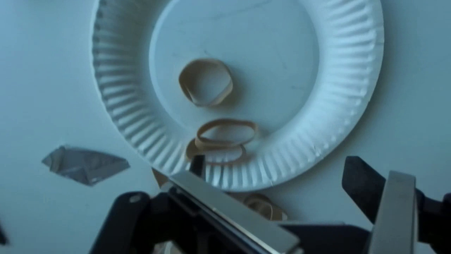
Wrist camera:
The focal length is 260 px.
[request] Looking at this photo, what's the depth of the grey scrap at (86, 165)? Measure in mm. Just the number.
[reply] 240
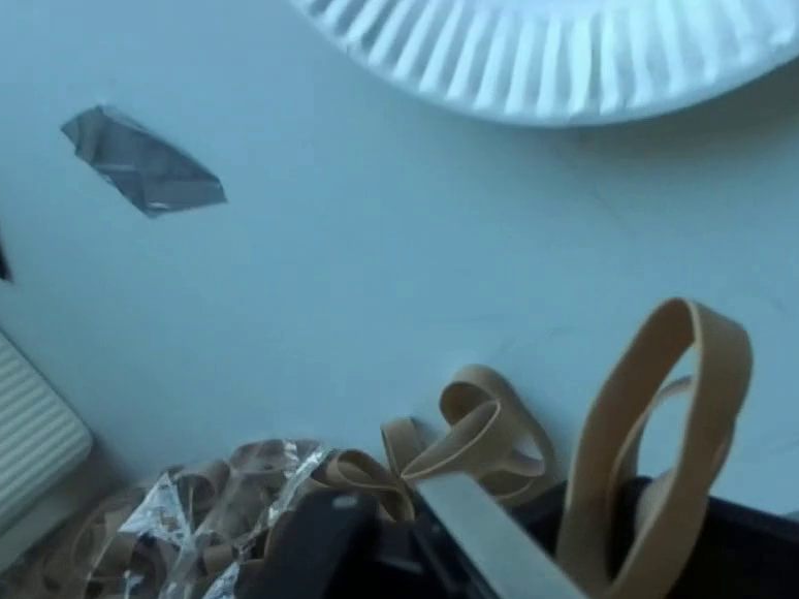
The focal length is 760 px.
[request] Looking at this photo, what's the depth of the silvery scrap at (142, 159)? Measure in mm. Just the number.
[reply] 308
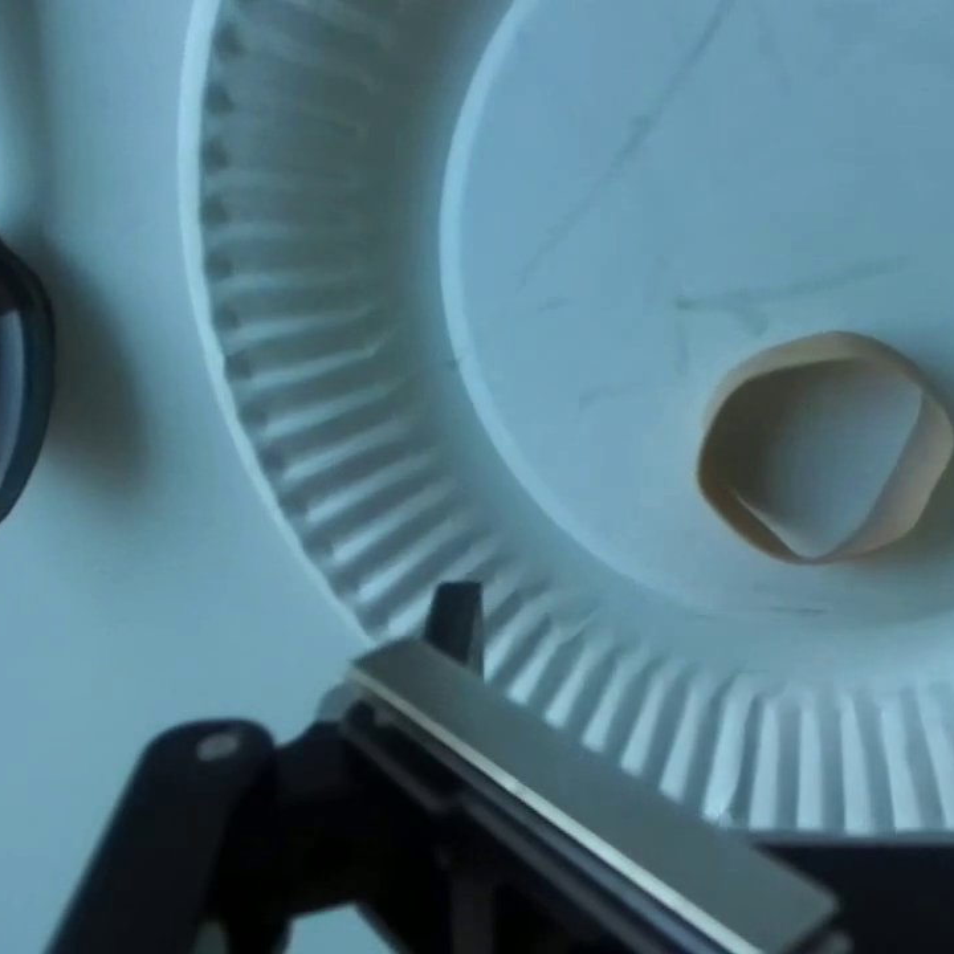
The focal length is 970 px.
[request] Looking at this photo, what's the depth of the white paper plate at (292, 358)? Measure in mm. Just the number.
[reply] 183
